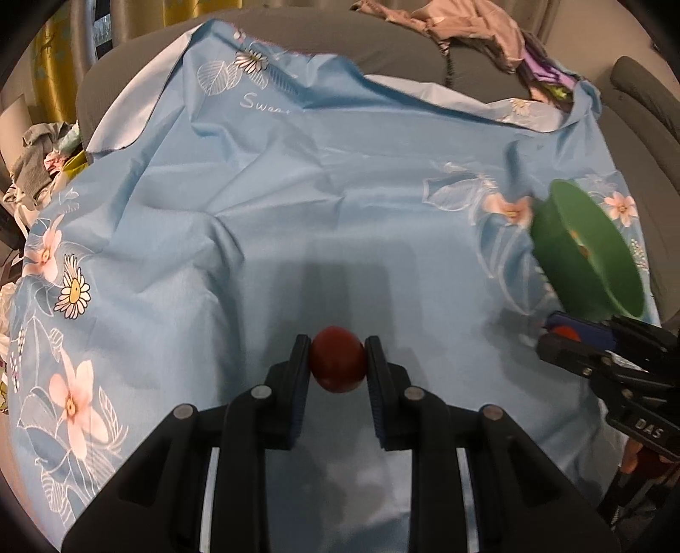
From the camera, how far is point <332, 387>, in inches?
About 4.1 in from the camera.
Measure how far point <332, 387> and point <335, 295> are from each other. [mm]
approx 98 mm
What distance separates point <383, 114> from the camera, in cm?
Depth: 38.9 cm.
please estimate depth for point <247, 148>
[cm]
It's roughly 26.4 cm from the lens.
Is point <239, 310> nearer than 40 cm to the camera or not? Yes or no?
Yes.
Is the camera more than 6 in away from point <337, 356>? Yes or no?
No.
